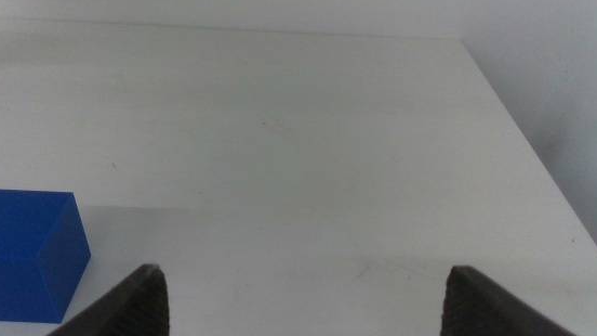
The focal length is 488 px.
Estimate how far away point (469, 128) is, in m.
0.451
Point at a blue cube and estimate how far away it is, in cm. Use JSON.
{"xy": [15, 256], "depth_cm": 23.8}
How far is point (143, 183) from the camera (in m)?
0.368
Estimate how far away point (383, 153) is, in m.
0.413
